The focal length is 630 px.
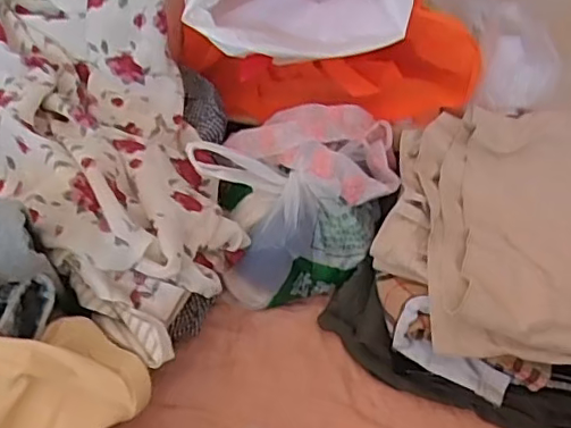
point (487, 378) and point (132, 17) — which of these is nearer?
point (487, 378)

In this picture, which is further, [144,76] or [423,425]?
[144,76]

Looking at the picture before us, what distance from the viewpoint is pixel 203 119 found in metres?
0.681

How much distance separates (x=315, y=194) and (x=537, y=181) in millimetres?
222

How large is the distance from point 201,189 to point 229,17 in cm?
22.0

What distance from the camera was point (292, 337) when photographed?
0.608 meters

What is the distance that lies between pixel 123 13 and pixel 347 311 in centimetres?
37.2

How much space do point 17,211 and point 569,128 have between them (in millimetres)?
530

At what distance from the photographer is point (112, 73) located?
0.664m

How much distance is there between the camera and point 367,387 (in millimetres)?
579

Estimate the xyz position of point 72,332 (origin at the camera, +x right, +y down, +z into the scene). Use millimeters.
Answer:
(-159, 89, 473)

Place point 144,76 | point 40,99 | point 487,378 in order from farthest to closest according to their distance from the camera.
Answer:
point 144,76 → point 40,99 → point 487,378

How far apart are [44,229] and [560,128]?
0.502 m

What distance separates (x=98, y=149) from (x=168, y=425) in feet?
0.803

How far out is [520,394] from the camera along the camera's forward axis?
536 mm

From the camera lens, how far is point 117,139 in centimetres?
57.4

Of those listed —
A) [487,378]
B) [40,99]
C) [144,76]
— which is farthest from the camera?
[144,76]

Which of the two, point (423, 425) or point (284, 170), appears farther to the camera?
point (284, 170)

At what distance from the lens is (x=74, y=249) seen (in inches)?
18.91

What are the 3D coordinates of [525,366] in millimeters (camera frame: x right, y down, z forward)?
(203, 129, 518)

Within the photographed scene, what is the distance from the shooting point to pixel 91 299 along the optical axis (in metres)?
0.503

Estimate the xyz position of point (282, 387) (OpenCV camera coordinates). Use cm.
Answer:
(-0.3, 16.1, 57.2)

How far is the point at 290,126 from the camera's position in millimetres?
660
